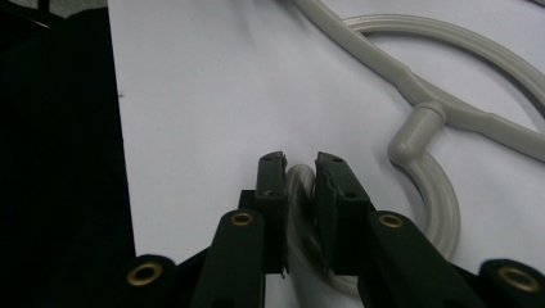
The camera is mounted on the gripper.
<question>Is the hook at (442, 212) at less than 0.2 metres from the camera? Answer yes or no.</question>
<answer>yes</answer>
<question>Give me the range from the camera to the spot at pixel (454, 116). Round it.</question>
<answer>0.12 metres</answer>
